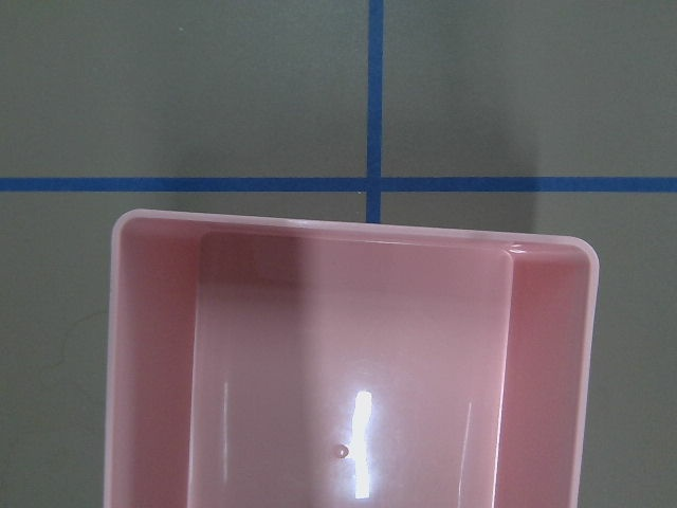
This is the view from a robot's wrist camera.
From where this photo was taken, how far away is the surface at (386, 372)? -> 34.8 centimeters.
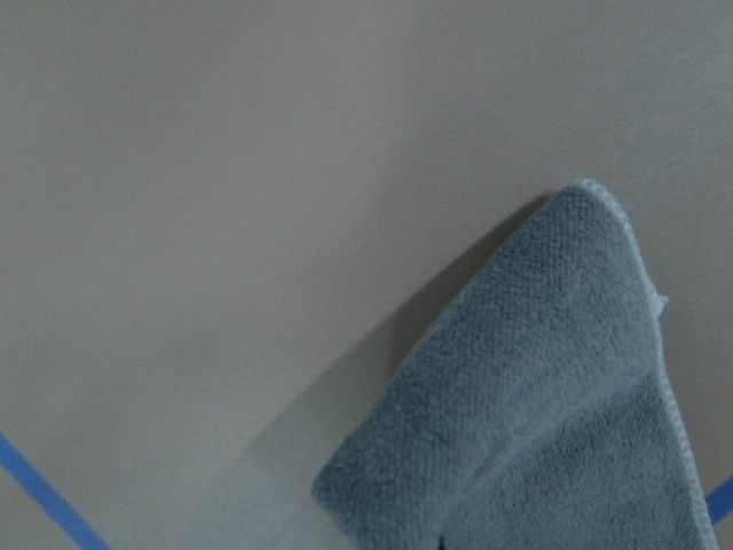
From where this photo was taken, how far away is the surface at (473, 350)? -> 17.1 centimeters.
